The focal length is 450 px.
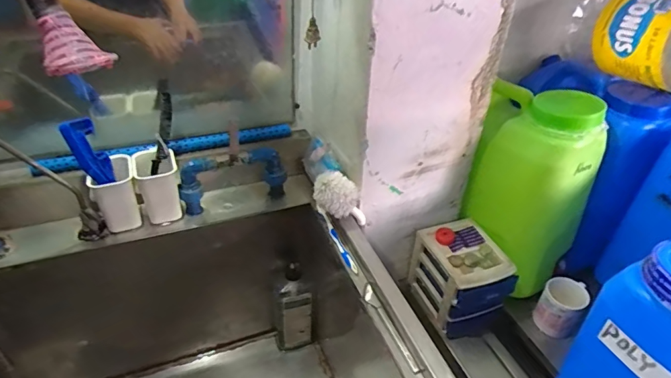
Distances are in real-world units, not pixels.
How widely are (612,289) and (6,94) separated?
1102 mm

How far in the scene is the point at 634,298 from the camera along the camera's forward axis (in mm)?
532

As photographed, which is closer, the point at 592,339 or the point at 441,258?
the point at 592,339

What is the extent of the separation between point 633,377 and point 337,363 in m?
0.685

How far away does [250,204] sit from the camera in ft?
2.910

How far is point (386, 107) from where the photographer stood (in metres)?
0.736

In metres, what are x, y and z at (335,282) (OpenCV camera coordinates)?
(-0.001, 0.199, 0.965)

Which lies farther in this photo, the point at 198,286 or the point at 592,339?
the point at 198,286

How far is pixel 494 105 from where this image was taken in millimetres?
984

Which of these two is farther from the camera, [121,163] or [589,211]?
[589,211]

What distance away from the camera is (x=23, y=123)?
2.660ft

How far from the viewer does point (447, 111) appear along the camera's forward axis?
0.793m

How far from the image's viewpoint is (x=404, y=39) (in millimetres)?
675

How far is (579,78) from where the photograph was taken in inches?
38.93

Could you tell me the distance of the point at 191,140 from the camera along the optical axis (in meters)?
0.903

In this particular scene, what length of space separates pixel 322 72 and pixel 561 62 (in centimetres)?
54.9

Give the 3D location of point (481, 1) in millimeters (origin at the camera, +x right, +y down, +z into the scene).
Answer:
(224, -287, 691)

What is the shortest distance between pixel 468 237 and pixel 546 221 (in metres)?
0.153

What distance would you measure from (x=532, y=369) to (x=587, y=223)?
1.043 feet

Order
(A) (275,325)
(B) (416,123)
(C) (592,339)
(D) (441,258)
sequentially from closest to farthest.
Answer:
(C) (592,339)
(B) (416,123)
(D) (441,258)
(A) (275,325)

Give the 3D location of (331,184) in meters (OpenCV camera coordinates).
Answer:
(-0.007, -0.007, 0.785)

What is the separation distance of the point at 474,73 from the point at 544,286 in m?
0.480

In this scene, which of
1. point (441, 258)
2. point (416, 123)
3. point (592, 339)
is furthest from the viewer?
point (441, 258)
